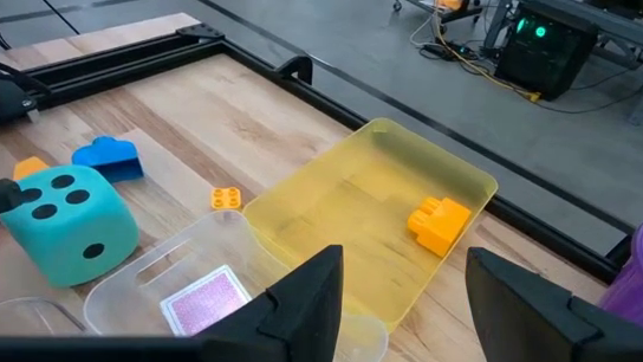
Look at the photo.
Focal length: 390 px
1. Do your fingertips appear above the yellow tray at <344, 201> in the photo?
no
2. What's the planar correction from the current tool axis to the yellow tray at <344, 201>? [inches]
left 1.8 inches; down 4.9 inches
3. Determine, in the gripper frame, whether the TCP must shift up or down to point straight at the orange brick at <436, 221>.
down
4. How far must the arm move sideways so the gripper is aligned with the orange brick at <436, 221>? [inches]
right 2.6 inches
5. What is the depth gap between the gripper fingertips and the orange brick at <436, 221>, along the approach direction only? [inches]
12.6 inches
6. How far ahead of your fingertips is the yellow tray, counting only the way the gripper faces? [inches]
14.4 inches
